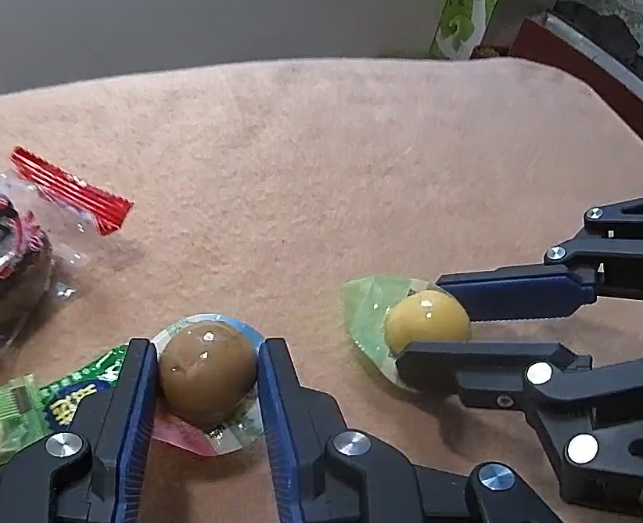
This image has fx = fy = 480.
Verify: point [253, 65] has smaller depth from the camera than point [458, 503]. Write 1 for yes and 0 for no.
=> 0
farther from camera: point [19, 477] than point [192, 394]? Write 1 for yes and 0 for no.
=> 0
Would point [191, 152] be more than 9 cm from the camera in this shot? Write 1 for yes and 0 for no.
=> 1
Need depth of point [331, 20] from the camera. (Unit: centimetres) Tell me briefly.
=> Approximately 74.8 cm.
